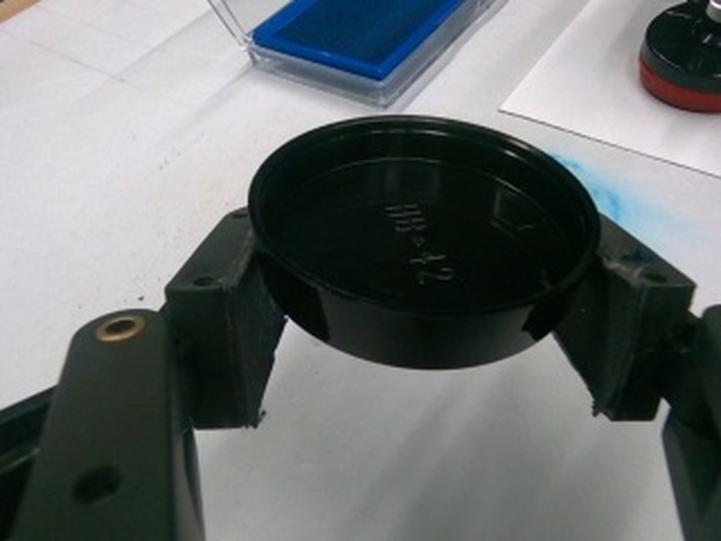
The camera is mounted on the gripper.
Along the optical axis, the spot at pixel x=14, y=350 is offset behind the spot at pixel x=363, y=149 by 9 cm.
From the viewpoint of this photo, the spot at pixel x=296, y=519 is 13 cm away.
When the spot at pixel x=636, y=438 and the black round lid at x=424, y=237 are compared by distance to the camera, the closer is the black round lid at x=424, y=237.
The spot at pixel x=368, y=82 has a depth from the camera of 22 cm.
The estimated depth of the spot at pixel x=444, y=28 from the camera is 23 cm.
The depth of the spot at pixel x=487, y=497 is 12 cm.
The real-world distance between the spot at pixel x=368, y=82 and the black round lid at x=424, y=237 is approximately 15 cm.
